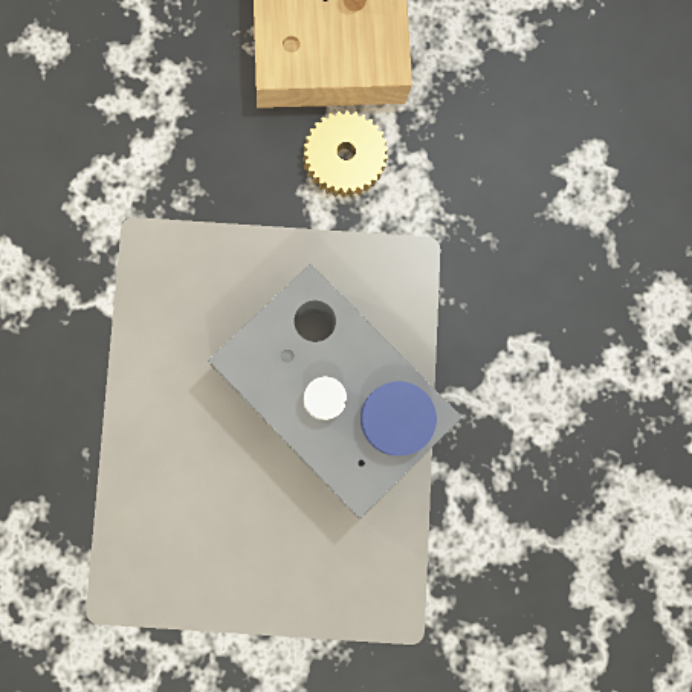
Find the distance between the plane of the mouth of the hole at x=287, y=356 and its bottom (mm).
3
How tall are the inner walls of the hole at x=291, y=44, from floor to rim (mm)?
4
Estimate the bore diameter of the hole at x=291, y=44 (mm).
11
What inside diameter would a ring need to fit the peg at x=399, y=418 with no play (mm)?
43
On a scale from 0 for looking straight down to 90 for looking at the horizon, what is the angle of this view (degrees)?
10
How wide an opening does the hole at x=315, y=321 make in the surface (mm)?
25
